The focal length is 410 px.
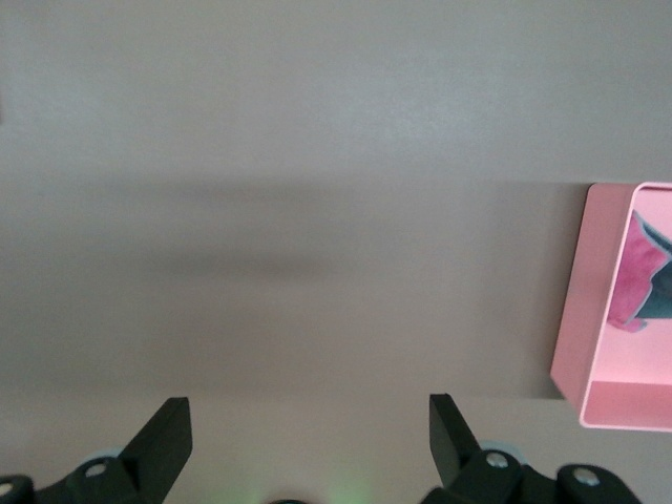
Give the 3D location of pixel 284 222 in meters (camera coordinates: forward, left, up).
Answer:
(0.567, 0.076, 0.044)

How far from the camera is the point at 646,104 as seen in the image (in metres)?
0.52

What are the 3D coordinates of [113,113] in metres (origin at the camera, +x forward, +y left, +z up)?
(0.532, 0.297, 0.185)

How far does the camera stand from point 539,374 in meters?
0.62

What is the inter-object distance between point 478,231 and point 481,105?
167 millimetres

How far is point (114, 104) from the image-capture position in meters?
0.53

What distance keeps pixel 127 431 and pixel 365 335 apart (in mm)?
422

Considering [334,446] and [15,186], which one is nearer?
[15,186]

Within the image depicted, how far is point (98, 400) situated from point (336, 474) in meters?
0.41

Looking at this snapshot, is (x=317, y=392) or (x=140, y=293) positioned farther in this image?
(x=317, y=392)

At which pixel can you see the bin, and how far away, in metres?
[583,347], 0.534 metres

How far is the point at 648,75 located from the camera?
511mm

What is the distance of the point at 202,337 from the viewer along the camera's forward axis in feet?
2.01

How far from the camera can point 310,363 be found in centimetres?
62.2

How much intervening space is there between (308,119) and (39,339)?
1.732 feet

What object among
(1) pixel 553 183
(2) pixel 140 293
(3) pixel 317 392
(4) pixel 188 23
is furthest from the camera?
(3) pixel 317 392

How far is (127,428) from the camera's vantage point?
0.66 meters

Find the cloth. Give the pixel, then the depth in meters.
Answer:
(642, 286), 0.529 meters

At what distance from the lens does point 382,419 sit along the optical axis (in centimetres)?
64.6
